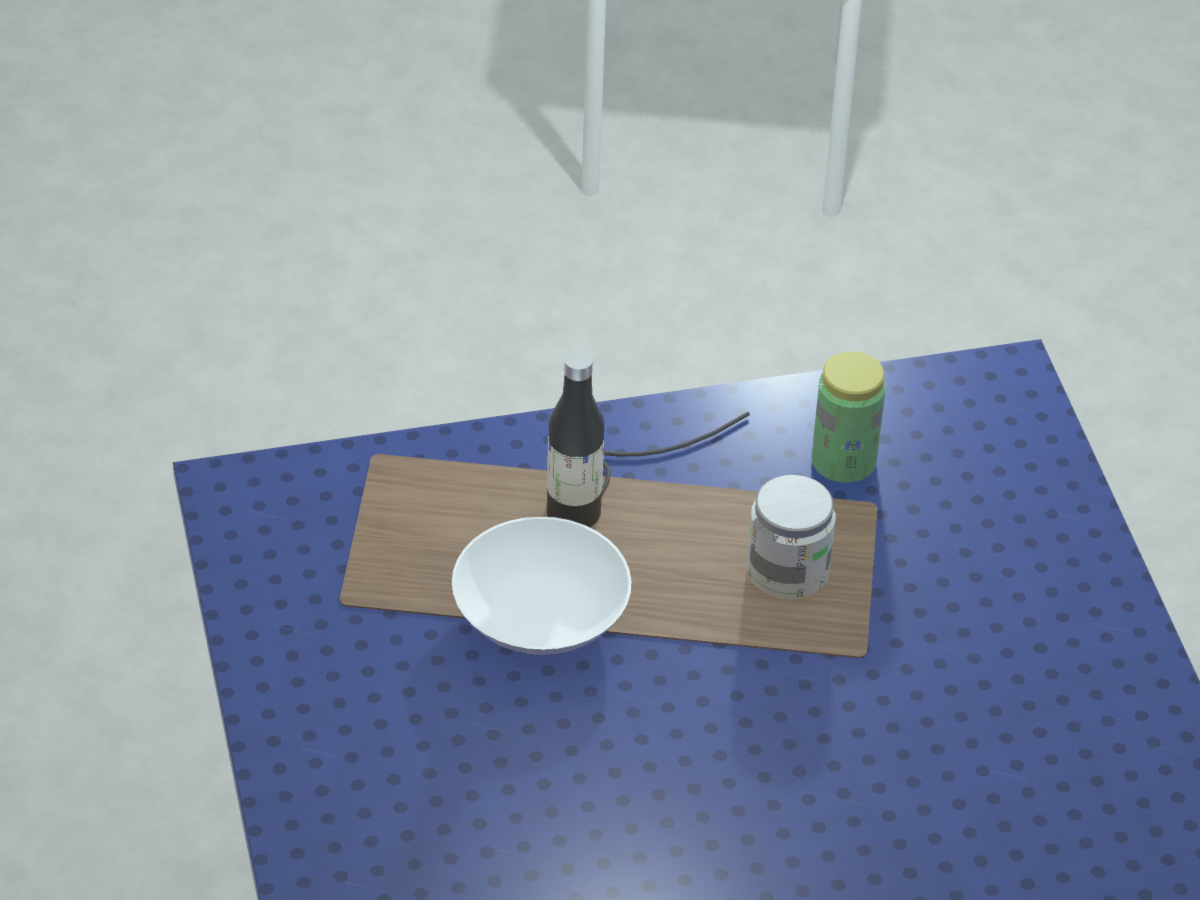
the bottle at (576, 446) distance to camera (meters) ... 3.60
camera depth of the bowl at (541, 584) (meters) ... 3.64
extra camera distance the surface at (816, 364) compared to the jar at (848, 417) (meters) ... 1.38
